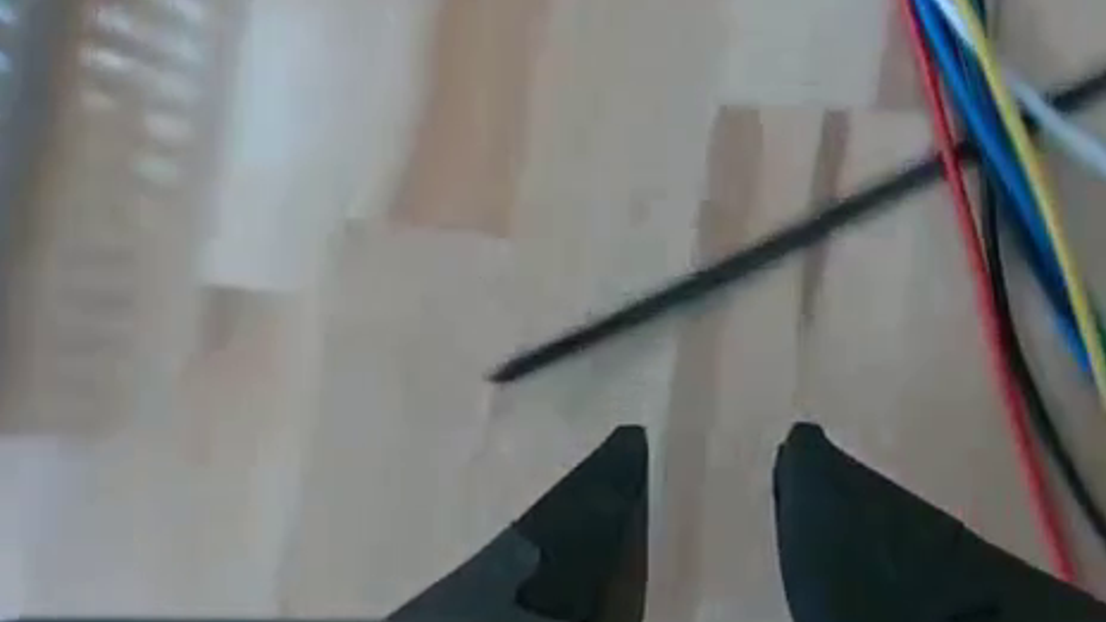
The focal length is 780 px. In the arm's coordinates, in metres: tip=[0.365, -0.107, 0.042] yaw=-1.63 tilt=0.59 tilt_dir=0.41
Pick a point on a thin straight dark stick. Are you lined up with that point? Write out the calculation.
Thin straight dark stick: at (916, 170)
Where the gripper would land: (754, 463)
Offset right in the picture ≈ 0.034 m
Offset up in the picture ≈ 0.056 m
Picture right, in the arm's axes = (cos(yaw), sin(yaw)) = (cos(-1.63), sin(-1.63)) = (-0.059, -0.998)
Picture up, in the arm's axes = (-sin(yaw), cos(yaw)) = (0.998, -0.059)
Move = offset right × picture right + offset up × picture up = 0.034 × (-0.059, -0.998) + 0.056 × (0.998, -0.059) = (0.054, -0.037) m
Goal = tip + move = (0.365, -0.107) + (0.054, -0.037) = (0.419, -0.144) m
Distance to move = √(0.054² + (-0.037)²) = 0.065 m
Lined up (within 0.02 m)? 0.065 ≥ 0.02, so no
